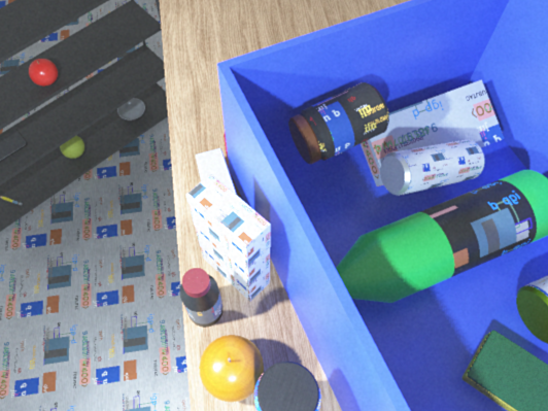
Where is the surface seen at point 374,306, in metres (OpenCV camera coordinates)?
(0.126, 0.127, 0.668)

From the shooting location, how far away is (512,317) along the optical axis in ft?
2.179

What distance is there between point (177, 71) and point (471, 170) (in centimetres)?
47.4

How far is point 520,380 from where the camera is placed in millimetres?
604

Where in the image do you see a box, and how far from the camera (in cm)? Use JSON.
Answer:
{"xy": [436, 125], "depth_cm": 73.4}

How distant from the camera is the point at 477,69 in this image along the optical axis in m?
0.789

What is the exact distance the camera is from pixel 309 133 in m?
0.638

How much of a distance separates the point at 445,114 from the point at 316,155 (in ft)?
0.699

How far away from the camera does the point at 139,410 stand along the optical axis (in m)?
1.426

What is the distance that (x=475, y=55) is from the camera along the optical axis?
0.761 m

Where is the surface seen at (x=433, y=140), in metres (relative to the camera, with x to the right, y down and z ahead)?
(0.217, -0.089, 0.731)

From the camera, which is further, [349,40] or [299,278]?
[349,40]

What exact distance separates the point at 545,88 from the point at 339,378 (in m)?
0.446

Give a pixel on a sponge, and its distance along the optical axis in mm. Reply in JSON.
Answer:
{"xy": [519, 382], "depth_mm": 603}

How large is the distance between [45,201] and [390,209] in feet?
4.445

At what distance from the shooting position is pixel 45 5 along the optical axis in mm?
1350

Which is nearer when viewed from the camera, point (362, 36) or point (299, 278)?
point (299, 278)

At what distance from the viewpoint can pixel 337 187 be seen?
749 millimetres

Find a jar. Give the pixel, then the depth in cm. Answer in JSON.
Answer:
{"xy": [286, 400], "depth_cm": 49.1}
